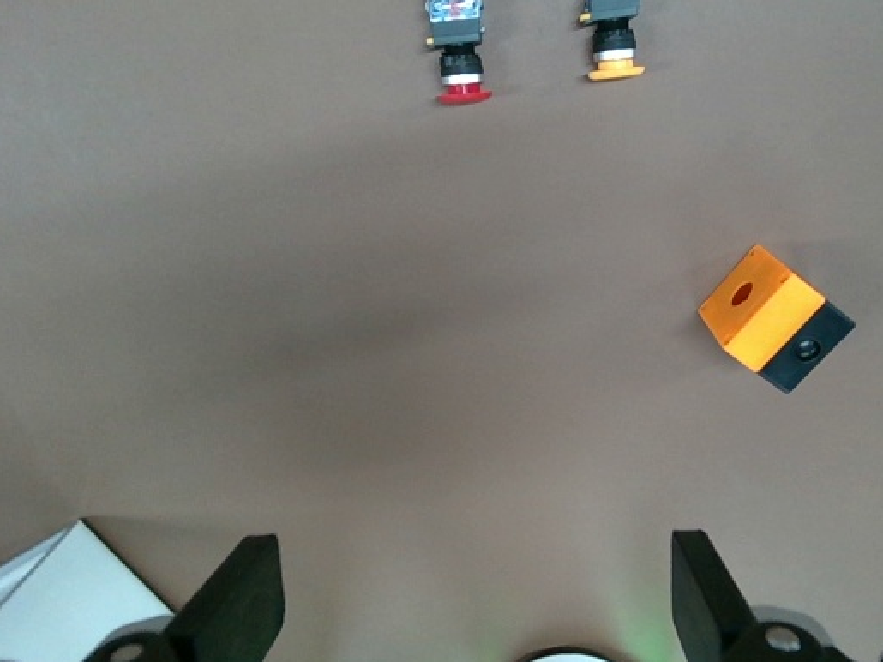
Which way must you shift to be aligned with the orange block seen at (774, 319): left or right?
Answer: Right, as far as I can tell.
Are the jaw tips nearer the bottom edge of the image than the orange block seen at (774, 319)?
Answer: Yes.
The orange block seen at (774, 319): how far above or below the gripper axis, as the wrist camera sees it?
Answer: Offset is 1.2 centimeters up.
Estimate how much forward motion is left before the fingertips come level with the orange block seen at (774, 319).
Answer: 30.4 centimeters along the approach axis.
